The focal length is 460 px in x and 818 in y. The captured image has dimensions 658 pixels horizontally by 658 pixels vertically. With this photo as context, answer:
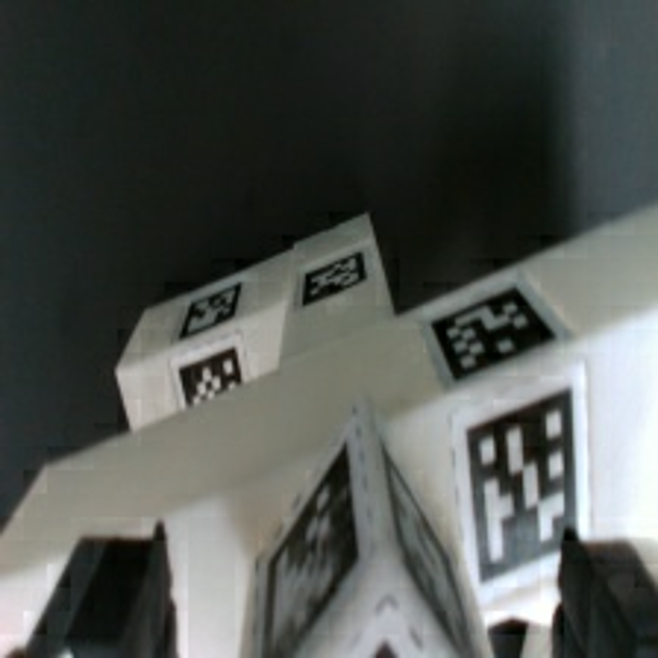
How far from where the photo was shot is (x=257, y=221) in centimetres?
18.0

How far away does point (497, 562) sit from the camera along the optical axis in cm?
9.2

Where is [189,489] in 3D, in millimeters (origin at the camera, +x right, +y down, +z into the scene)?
(-28, 18, 90)

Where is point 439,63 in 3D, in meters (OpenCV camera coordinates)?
(0.039, -0.054, 0.171)

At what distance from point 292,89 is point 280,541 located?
0.372ft

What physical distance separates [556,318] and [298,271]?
8.9cm

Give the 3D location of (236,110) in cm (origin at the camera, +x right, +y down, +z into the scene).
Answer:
(-3.6, -4.5, 17.2)

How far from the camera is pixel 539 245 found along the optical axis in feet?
0.606

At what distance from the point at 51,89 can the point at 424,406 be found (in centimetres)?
15.6

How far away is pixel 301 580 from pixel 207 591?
0.093 feet

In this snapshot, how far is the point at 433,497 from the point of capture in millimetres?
88

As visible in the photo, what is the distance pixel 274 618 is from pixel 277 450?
0.070ft

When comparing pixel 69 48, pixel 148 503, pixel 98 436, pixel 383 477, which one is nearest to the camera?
pixel 383 477

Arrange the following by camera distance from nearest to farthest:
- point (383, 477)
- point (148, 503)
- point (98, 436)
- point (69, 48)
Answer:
point (383, 477) < point (148, 503) < point (69, 48) < point (98, 436)

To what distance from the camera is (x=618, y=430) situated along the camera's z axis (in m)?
0.088

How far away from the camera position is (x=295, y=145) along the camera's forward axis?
17.5 centimetres

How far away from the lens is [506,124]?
0.176 m

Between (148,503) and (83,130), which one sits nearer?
(148,503)

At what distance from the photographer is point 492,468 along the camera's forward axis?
8.8cm

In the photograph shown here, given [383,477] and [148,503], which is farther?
[148,503]

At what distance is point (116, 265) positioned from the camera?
0.182m

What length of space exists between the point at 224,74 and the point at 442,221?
8.8cm

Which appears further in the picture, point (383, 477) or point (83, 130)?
point (83, 130)
